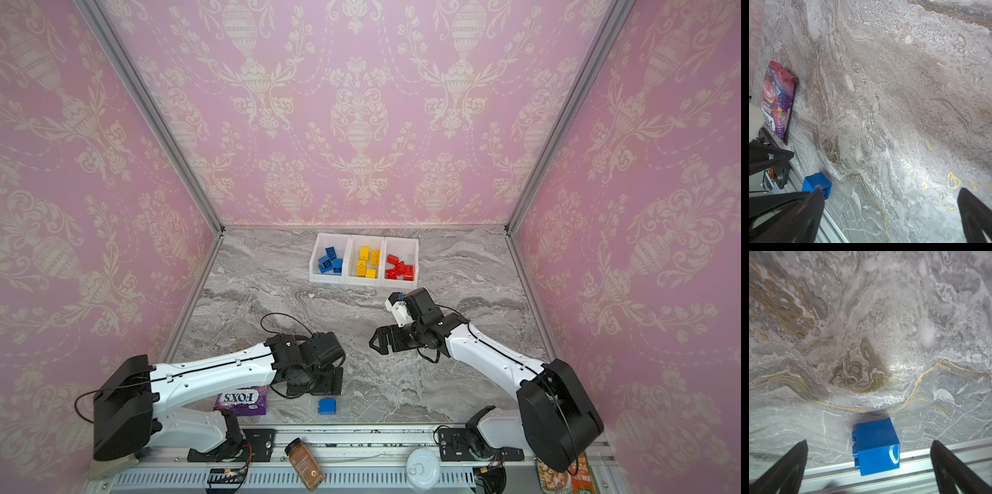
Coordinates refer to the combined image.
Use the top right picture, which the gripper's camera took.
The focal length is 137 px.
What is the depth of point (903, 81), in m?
0.179
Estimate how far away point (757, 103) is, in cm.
46.0
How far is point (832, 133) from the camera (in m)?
0.255
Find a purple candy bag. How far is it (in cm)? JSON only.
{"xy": [778, 100], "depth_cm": 30.9}
